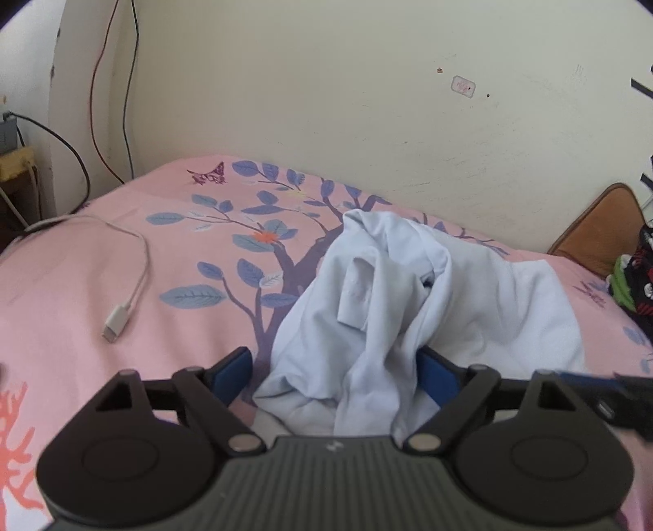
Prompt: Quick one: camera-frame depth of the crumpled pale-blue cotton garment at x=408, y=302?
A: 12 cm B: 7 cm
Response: A

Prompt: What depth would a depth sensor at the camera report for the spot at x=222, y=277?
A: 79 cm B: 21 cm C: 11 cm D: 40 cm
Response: B

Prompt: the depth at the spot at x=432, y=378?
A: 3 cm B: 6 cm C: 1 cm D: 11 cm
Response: D

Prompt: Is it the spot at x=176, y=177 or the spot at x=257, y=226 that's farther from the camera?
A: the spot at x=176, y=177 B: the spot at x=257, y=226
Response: A

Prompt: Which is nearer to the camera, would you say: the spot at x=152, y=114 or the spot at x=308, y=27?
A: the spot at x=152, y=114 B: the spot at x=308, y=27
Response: B

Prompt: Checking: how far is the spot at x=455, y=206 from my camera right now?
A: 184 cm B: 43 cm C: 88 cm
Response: B

